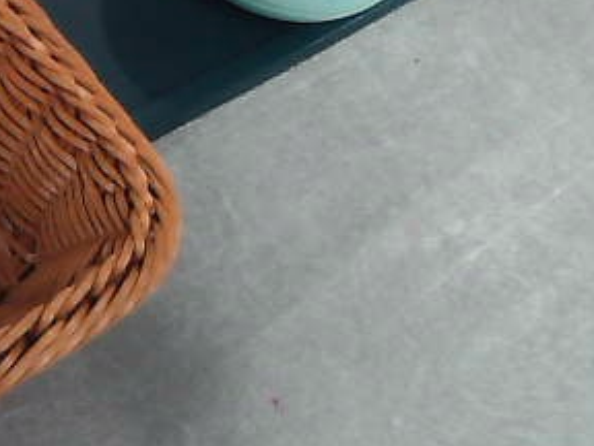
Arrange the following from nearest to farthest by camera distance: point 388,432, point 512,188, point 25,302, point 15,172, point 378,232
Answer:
point 25,302 < point 15,172 < point 388,432 < point 378,232 < point 512,188

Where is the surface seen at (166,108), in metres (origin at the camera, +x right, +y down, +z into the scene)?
(-0.048, -0.042, 0.360)

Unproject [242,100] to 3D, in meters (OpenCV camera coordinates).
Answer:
(-0.021, -0.048, 0.374)

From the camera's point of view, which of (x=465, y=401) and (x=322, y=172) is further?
(x=322, y=172)

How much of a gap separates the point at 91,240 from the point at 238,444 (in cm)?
8.7

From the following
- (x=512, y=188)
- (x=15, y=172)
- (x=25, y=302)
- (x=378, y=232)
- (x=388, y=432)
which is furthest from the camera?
(x=512, y=188)

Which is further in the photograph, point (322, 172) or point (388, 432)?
point (322, 172)

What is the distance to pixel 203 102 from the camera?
1.196 feet

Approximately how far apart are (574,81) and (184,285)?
206 millimetres

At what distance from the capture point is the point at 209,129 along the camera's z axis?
0.36 m

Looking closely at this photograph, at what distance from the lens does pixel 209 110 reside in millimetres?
369

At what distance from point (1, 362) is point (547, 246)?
0.22 m

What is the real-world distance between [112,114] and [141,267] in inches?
1.87

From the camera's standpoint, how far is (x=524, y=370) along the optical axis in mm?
358

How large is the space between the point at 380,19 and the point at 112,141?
0.545 ft

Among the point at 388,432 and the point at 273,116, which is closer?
the point at 388,432

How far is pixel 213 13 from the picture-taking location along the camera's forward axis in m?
0.38

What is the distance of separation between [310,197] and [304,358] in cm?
6.4

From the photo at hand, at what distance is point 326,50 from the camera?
0.39 meters

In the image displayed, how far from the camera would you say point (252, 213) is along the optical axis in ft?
1.17

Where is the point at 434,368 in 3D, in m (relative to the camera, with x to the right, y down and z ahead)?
(0.051, 0.055, 0.348)

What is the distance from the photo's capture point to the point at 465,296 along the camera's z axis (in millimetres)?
364

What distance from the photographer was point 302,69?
0.39m
